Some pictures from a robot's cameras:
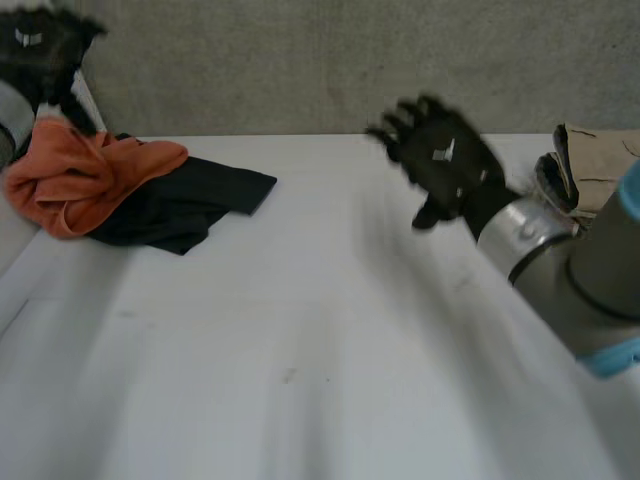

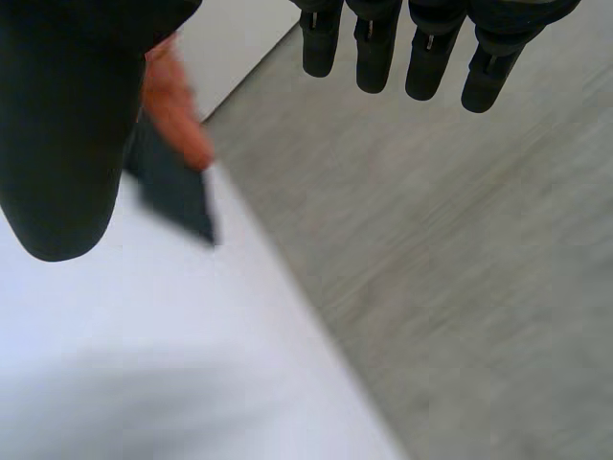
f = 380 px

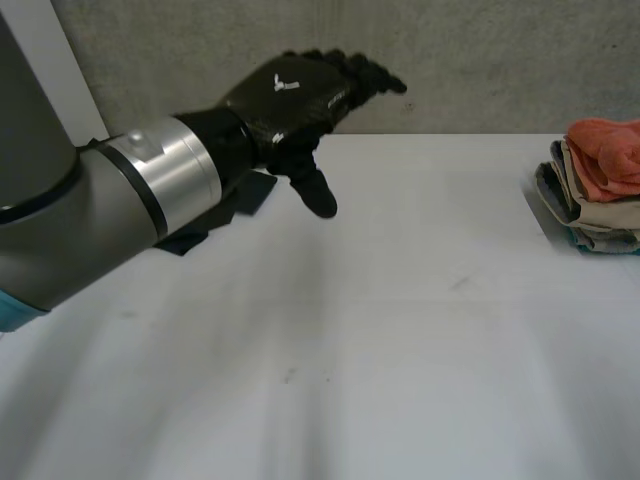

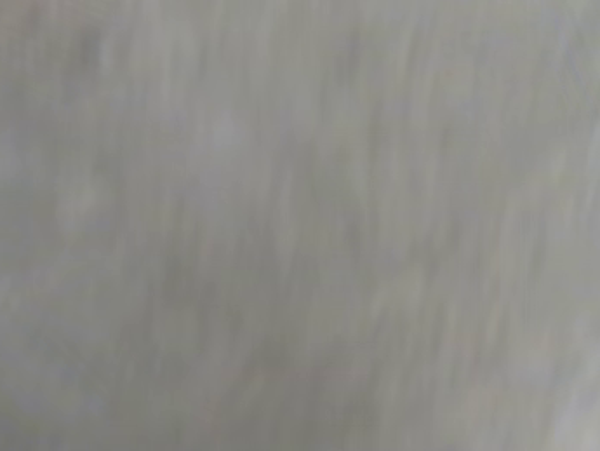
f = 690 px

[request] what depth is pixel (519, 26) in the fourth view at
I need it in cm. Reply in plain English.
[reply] It's 76.1 cm away.
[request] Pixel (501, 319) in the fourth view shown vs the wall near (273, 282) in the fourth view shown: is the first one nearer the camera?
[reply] no
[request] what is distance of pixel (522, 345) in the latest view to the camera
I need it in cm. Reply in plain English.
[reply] I'd say 99.3 cm.
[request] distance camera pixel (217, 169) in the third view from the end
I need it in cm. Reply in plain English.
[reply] I'd say 88.1 cm.
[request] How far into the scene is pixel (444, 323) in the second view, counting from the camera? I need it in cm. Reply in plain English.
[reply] Roughly 57.7 cm from the viewpoint.
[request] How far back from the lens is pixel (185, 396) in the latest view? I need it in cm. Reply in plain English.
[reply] Roughly 86.1 cm from the viewpoint.
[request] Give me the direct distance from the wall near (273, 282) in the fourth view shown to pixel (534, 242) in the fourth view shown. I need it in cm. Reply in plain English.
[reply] Looks like 34.2 cm.
